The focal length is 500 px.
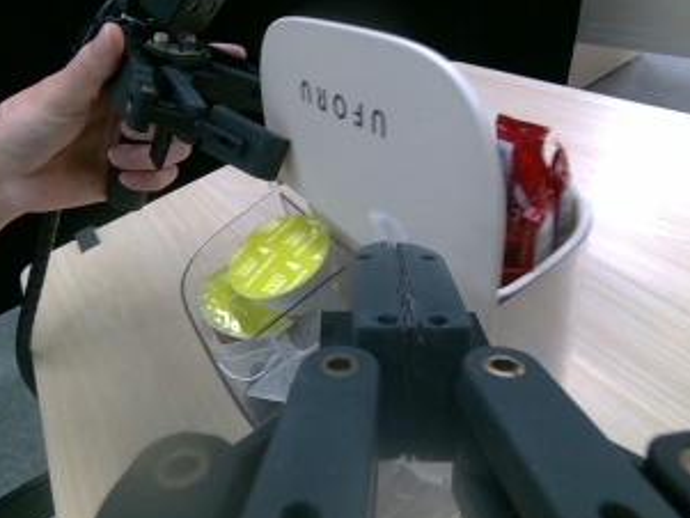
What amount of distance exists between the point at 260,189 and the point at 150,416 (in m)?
0.273

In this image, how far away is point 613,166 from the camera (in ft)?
1.402

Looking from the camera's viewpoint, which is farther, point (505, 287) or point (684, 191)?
point (684, 191)

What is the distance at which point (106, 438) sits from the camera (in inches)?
12.76

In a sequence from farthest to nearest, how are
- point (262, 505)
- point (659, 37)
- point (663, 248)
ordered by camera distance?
point (659, 37) → point (663, 248) → point (262, 505)

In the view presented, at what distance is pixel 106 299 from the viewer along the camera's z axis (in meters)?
0.440

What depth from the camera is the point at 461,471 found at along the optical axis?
0.260 feet

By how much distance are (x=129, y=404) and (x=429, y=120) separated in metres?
0.296

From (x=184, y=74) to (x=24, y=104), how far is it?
0.084 meters

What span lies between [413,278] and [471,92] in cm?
5.8

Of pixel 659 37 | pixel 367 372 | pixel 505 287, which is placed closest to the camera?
pixel 367 372

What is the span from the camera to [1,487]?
3.778 feet

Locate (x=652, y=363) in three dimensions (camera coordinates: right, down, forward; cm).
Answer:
(17.4, 5.9, 27.9)

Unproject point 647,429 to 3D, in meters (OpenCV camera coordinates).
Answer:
(0.155, 0.087, 0.252)

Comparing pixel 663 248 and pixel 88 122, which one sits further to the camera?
pixel 663 248

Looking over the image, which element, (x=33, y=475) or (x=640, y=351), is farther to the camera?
(x=33, y=475)

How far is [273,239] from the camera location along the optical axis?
0.822ft

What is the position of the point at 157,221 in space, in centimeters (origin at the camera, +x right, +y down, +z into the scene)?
(-19.8, -4.0, 52.7)

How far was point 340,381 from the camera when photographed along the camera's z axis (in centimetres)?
6.9

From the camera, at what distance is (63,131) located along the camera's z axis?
269 mm

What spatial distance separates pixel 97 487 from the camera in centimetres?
29.8

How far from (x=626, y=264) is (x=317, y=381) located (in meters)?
0.334
